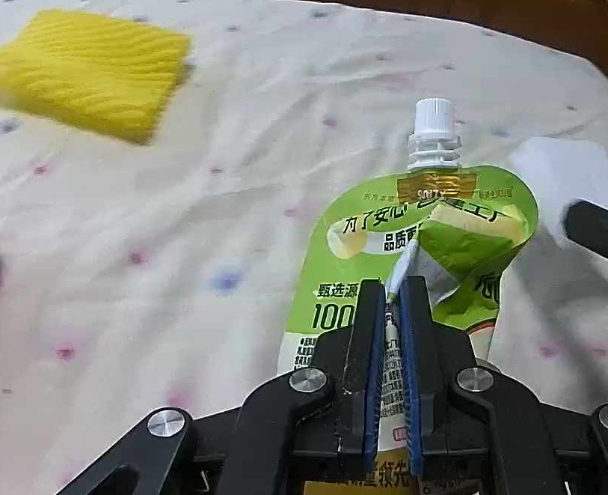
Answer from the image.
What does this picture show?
It shows a black gripper pinching a green, white-capped pouch above a spotted white cloth.
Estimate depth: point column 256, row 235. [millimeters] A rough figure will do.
233
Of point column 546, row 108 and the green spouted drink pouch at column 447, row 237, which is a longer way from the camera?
point column 546, row 108
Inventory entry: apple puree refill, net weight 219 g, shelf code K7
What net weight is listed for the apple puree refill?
The listed net weight is 219 g.
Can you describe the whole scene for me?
A black gripper with blue-lined jaws is closed on a crumpled green pouch with a white cap and Chinese writing. The pouch is over a white fabric surface dotted with pink and blue spots. A ridged yellow piece of material lies at the upper left, and part of a dark object shows at the right edge.
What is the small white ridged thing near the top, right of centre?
A plastic screw cap
